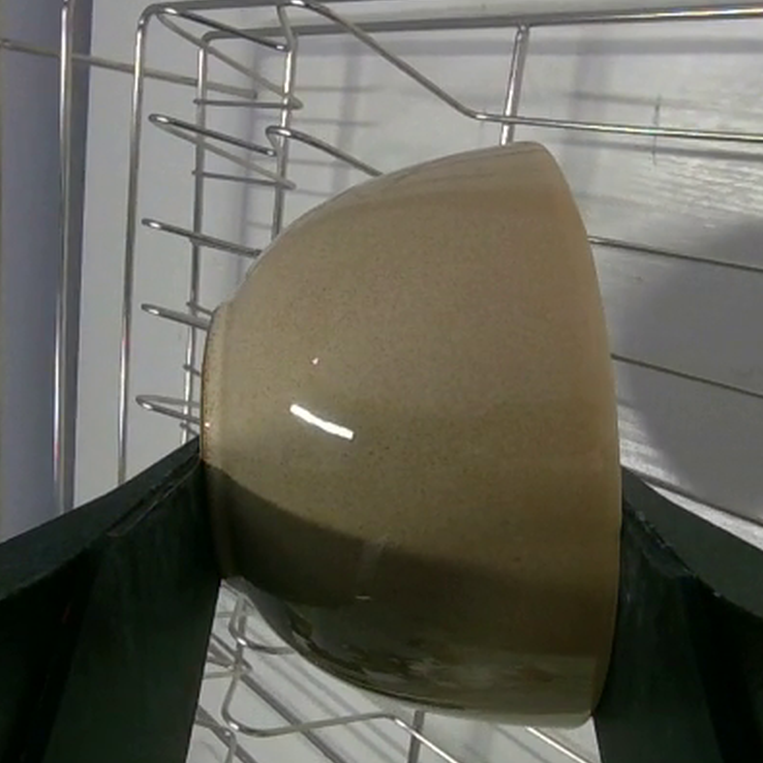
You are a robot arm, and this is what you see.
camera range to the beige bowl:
10.5 cm
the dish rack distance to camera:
35.5 cm
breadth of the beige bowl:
6.2 cm
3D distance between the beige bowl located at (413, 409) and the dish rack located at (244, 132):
28.7 cm
